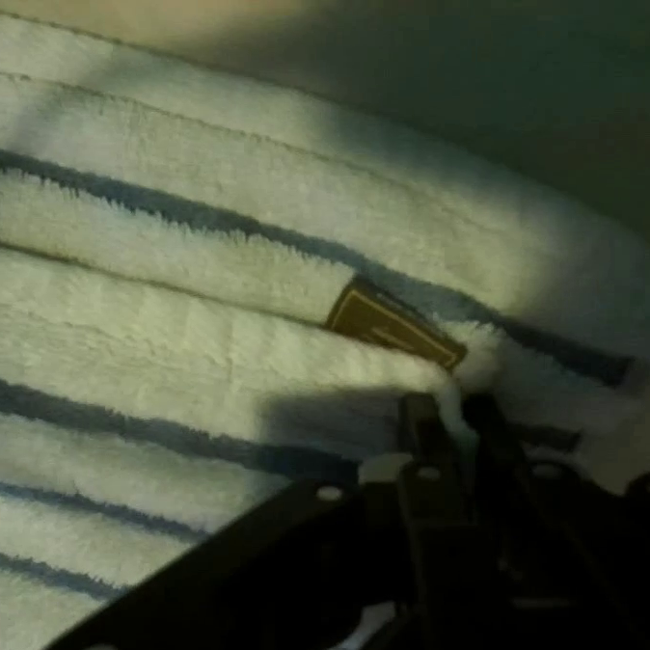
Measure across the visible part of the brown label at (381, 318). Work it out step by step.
Actual size ≈ 3.2 cm
Opposite edges: (336, 300), (467, 352)
Size in pixels = √((467 - 336)² + (352 - 300)²) = 141 px
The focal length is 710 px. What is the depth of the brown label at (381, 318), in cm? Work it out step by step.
Depth = focal length × actual size / size in pixels = 710 × 3.2 / 141 = 16.1 cm
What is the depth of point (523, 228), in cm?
15.7
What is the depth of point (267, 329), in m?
0.160
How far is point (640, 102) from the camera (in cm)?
17.5
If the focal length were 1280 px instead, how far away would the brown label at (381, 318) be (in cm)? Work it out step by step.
Depth = focal length × actual size / size in pixels = 1280 × 3.2 / 141 = 29.0 cm
